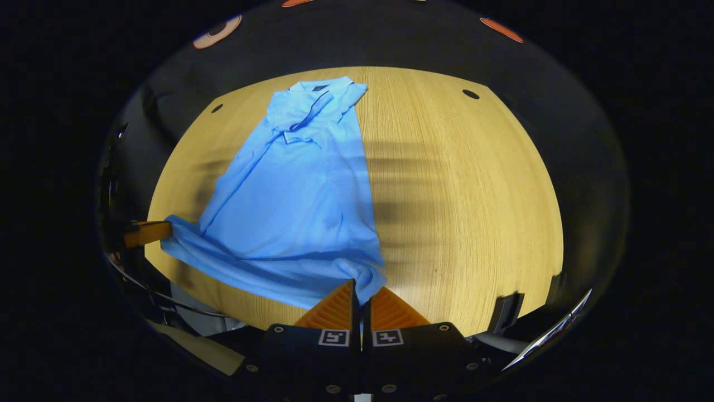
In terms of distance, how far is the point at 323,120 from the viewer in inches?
11.43

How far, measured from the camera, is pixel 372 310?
0.098 m

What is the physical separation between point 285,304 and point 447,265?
21.2 centimetres

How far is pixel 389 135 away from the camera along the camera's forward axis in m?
0.279

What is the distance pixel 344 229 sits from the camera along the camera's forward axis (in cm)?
20.4

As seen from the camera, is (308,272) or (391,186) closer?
(308,272)

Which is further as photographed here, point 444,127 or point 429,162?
point 444,127

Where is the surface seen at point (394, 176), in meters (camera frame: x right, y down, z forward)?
(0.051, -0.047, 0.245)

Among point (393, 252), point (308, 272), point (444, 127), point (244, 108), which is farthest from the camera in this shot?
point (244, 108)

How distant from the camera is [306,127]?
0.275 m

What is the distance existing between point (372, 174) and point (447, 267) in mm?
174

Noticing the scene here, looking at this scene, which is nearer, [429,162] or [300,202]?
[300,202]

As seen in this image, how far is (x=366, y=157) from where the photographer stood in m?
0.263

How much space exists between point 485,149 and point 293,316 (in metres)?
0.437

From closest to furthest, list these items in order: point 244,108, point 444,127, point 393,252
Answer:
point 393,252 → point 444,127 → point 244,108

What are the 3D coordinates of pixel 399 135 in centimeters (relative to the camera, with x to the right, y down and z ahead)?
(7.1, -13.5, 27.8)

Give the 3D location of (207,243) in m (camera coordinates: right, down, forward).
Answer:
(-0.225, 0.065, 0.192)

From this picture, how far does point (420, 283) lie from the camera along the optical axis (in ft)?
0.613

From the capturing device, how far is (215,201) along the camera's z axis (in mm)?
218

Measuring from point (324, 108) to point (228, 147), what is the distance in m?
0.233

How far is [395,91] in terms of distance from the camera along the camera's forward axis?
343 millimetres

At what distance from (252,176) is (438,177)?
0.283 metres

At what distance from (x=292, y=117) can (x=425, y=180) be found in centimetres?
27.6
